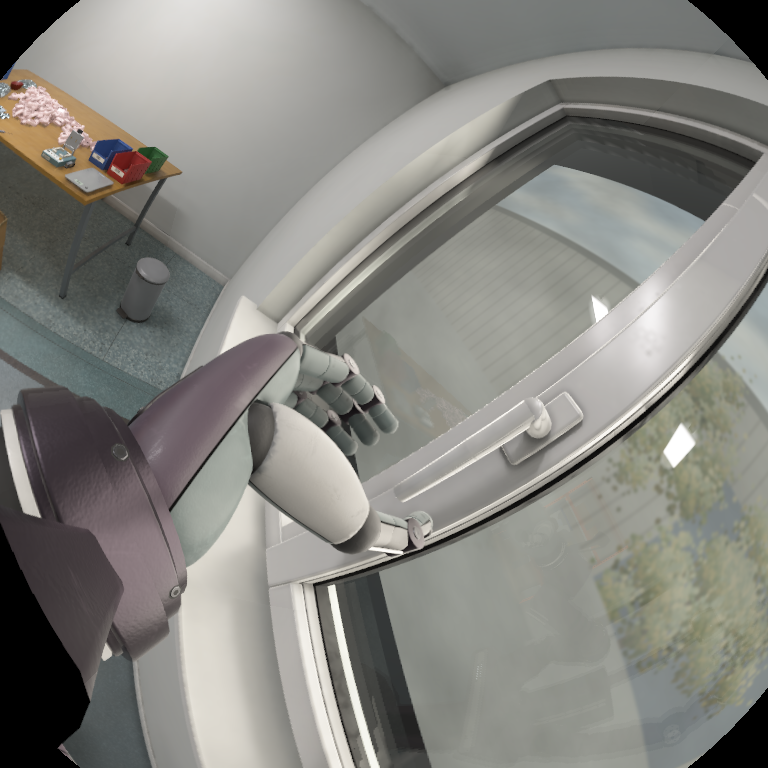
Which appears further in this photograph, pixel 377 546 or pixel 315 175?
pixel 315 175

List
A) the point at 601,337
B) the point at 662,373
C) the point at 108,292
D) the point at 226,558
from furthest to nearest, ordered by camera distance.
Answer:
the point at 108,292
the point at 226,558
the point at 601,337
the point at 662,373

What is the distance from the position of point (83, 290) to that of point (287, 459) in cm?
224.1

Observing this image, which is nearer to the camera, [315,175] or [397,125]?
[397,125]

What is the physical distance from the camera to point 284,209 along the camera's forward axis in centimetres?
216.8

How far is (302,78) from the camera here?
136.4cm

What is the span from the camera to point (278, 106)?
1.502m

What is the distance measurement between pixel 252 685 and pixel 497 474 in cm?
42.6

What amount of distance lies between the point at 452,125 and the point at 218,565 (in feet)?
3.754

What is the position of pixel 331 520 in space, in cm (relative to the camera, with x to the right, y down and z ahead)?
(-1.7, 4.4, 8.8)

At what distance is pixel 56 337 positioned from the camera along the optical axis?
86.1 centimetres

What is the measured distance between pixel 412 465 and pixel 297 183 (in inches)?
102.41

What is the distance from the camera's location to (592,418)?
0.188 metres

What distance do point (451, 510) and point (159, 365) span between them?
1913mm

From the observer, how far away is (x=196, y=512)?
51 mm

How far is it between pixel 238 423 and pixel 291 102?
2.762 m

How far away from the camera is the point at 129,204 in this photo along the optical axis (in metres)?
1.616

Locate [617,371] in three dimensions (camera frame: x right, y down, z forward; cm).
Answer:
(18.9, -1.0, 18.6)

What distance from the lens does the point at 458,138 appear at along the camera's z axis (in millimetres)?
579

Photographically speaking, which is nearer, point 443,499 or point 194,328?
point 443,499

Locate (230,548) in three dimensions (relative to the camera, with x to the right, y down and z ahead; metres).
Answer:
(-0.232, 0.249, 0.356)

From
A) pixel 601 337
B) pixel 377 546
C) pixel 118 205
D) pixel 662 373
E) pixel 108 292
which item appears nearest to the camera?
pixel 377 546

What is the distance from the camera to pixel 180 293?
6.331ft
